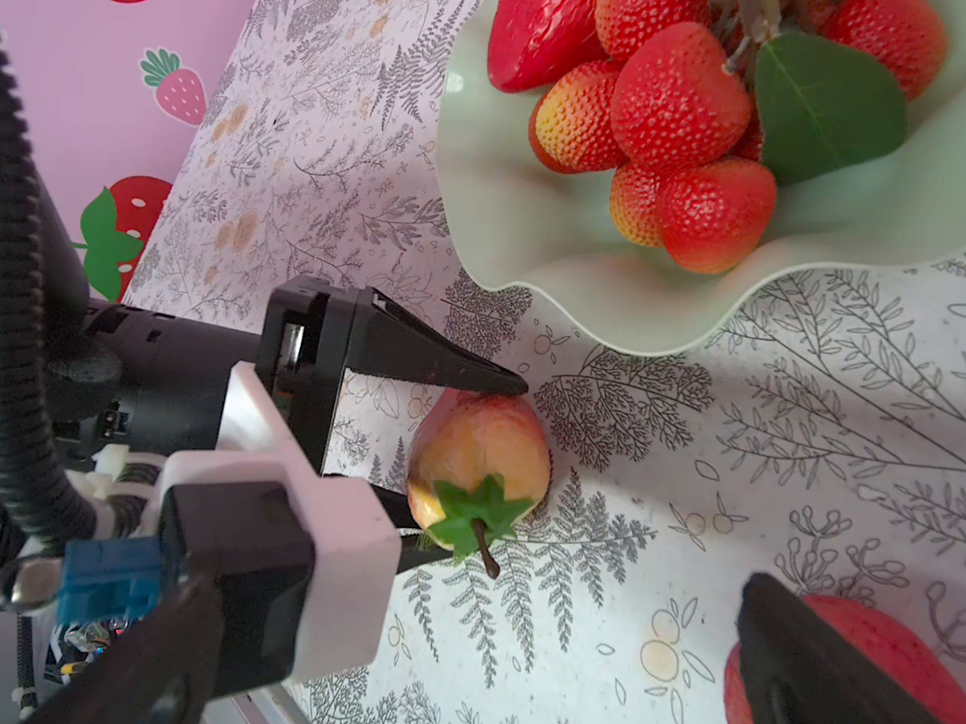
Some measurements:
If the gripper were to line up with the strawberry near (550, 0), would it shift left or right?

For the strawberry near (550, 0), it's right.

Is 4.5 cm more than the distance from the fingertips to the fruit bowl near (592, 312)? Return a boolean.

False

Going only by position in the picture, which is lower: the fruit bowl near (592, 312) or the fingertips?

The fingertips are lower in the picture.

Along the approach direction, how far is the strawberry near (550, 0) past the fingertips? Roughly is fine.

Estimated 18 cm.

